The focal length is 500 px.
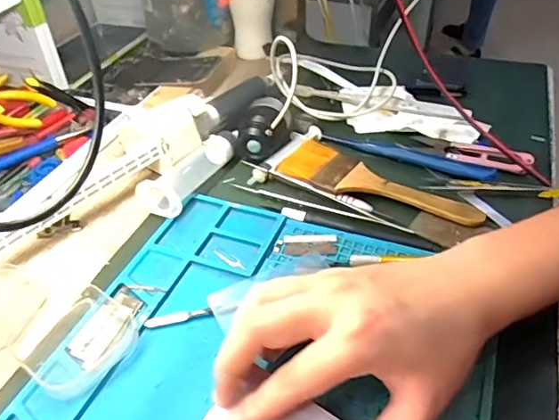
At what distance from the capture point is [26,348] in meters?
0.310

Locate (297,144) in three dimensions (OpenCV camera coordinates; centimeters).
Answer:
(1.6, -5.9, 45.2)

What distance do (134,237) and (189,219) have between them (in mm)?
44

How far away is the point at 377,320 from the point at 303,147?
0.231m

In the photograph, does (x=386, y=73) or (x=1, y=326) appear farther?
(x=386, y=73)

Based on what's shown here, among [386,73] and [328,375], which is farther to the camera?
[386,73]

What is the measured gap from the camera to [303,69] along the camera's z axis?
573 mm

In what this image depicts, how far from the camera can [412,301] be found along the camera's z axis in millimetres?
255

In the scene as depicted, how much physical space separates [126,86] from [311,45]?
0.790 feet

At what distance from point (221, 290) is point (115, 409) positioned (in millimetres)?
99

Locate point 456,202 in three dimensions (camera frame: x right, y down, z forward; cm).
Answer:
(13.8, -0.6, 39.8)

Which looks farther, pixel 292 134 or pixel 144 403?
pixel 292 134

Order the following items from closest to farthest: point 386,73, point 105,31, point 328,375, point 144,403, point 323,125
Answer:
1. point 328,375
2. point 144,403
3. point 323,125
4. point 386,73
5. point 105,31

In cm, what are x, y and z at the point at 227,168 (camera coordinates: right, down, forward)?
(-4.7, -3.7, 45.0)

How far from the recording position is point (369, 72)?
1.863ft

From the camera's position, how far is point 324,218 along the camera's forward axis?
392mm

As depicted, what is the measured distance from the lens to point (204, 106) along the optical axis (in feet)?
1.489

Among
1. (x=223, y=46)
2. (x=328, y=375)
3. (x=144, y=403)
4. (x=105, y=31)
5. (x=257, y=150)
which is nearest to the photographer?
(x=328, y=375)

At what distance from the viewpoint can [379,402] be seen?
0.275 m

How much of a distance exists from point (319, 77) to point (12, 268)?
36.6 cm

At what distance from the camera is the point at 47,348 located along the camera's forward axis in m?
0.308

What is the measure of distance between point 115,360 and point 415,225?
23.5 cm

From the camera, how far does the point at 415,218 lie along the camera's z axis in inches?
15.45
